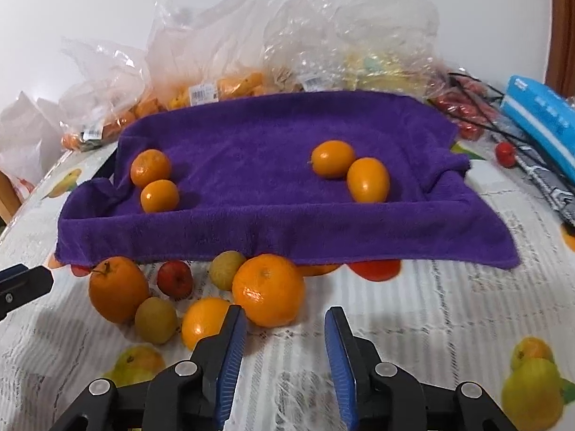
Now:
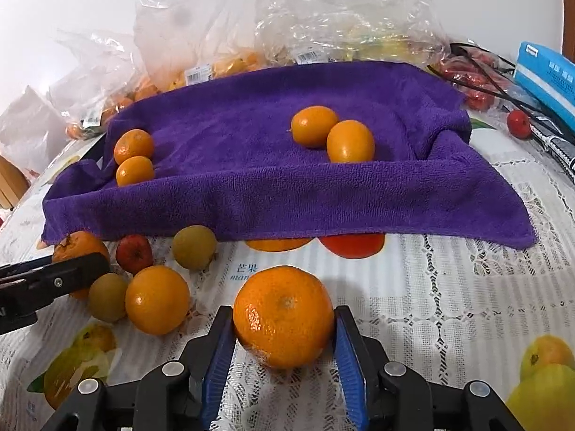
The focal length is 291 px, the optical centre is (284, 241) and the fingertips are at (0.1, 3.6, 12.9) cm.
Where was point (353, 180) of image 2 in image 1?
[379, 218]
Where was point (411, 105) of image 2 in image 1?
[415, 140]
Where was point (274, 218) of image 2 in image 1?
[309, 246]
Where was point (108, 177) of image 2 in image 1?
[123, 196]
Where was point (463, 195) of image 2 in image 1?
[464, 227]
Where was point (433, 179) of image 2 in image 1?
[443, 216]
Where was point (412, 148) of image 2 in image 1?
[419, 182]
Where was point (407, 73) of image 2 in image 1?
[409, 107]
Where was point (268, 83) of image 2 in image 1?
[277, 107]
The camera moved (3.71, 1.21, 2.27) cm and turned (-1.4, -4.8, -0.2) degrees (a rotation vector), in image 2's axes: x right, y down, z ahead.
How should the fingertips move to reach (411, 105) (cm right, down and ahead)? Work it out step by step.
Same point in image 1: (415, 140)
Lens distortion: significant, but it mostly cancels in the depth
With the camera's turn undone = (415, 140) rotated by (1.4, 4.8, 0.2) degrees = (447, 128)
Parallax in x = 447 - 411 = 36 px
Pixels from centre = 447 - 284 = 163 px
Depth = (focal length * move right - pixels from centre * move ahead) / parallax = (291 * 3.71 - 163 * 2.27) / 36 = (1079.61 - 370.01) / 36 = 709.6 / 36 = 19.7 cm
Right of the camera ≈ 10.1 cm
Down from the camera ≈ -10.8 cm
Offset = (right, down, depth) - fingertips = (10.1, -10.8, 19.7) - (0.1, 3.6, 12.9) = (10.0, -14.4, 6.8) cm
If I closed now, would that point be between the fingertips? no
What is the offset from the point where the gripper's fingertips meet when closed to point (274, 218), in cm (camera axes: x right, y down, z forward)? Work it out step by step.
Same point in image 1: (309, 246)
Lens distortion: small
With the camera's turn undone = (309, 246) rotated by (1.4, 4.8, 0.2) degrees = (334, 239)
Parallax in x = 334 - 274 = 60 px
Pixels from centre = 334 - 284 = 50 px
Depth = (focal length * move right - pixels from centre * move ahead) / parallax = (291 * 3.71 - 50 * 2.27) / 60 = (1079.61 - 113.5) / 60 = 966.11 / 60 = 16.1 cm
Right of the camera = (x - centre x) * depth / focal length = (274 - 284) * 16.1 / 291 = -0.6 cm
Down from the camera = (y - centre y) * depth / focal length = (218 - 241) * 16.1 / 291 = -1.3 cm
Offset = (right, down, depth) - fingertips = (-0.6, -1.3, 16.1) - (0.1, 3.6, 12.9) = (-0.7, -4.9, 3.2) cm
If I closed now, would that point be between the fingertips? no
